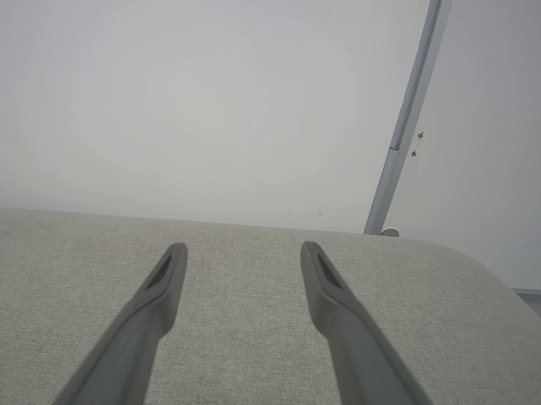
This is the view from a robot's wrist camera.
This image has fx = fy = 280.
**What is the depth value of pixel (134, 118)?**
49.0 cm

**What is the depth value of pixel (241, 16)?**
43.0 cm

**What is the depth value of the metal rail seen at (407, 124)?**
55.5 cm

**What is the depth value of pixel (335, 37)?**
45.9 cm

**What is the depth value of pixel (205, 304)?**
26.8 cm

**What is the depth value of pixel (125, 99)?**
47.2 cm

